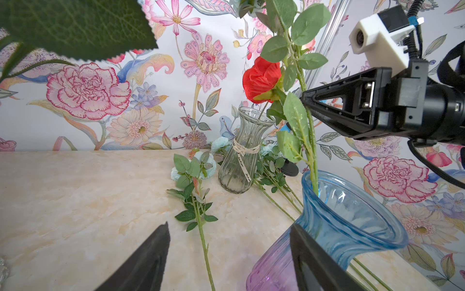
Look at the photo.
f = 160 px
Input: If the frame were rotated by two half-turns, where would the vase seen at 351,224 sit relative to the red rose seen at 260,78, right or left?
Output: right
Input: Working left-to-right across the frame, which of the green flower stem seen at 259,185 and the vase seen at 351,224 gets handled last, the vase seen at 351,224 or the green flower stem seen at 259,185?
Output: the vase
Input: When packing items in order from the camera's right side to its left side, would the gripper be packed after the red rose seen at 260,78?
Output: yes
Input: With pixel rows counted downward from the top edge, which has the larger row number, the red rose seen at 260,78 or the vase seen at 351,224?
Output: the vase
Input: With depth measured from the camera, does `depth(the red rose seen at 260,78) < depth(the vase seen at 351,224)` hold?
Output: no
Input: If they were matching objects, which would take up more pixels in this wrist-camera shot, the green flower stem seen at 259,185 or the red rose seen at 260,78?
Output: the red rose
